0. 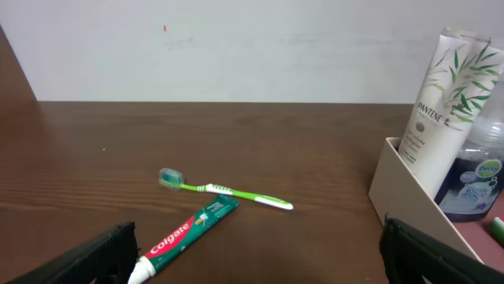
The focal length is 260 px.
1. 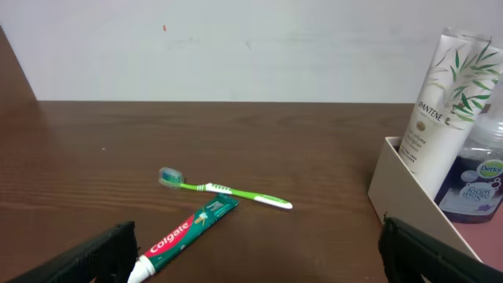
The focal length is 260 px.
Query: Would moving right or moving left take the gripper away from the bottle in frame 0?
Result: left
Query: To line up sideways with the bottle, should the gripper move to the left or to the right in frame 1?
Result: right
